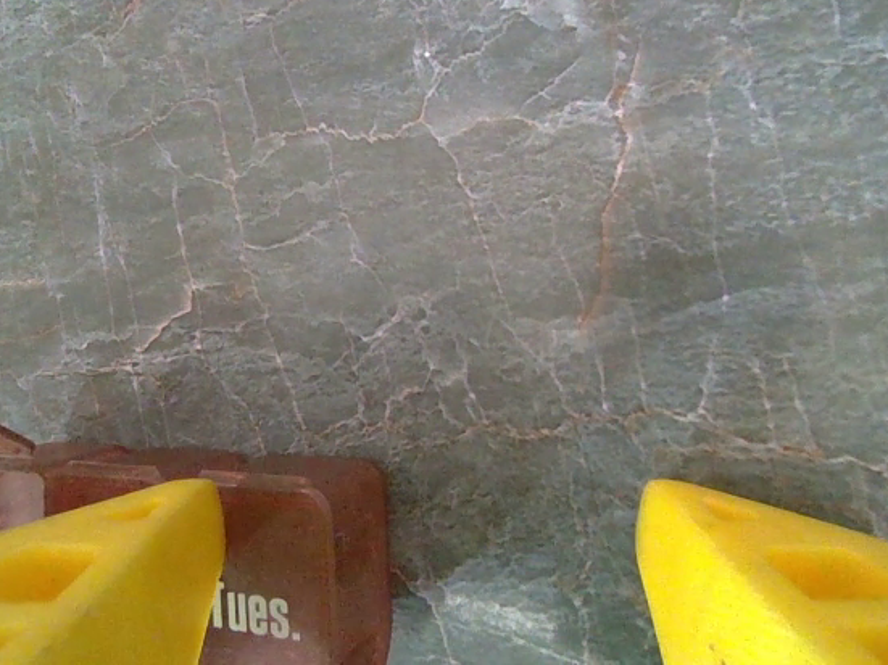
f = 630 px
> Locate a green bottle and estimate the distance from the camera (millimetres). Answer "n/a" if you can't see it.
n/a
> Looking at the gripper, is the box at <310, 536> off to its left or its right? Answer "n/a" if you can't see it.
left
